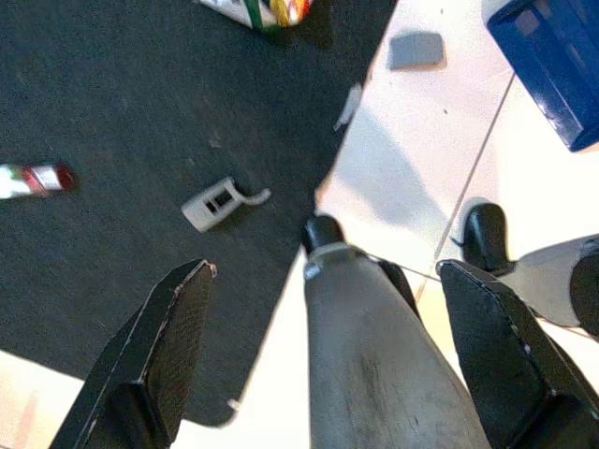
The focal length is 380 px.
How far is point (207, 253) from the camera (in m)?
0.642
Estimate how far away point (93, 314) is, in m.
0.655
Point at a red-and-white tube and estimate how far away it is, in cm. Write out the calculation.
Pixel: (34, 178)
Edges: (37, 166), (37, 195)
Apparent size = 195 - 166 = 29 px
True size ≈ 4.6 cm
Depth = focal length · true size / apparent size = 380 · 4.6 / 29 = 60.3 cm
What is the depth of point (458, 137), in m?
0.641
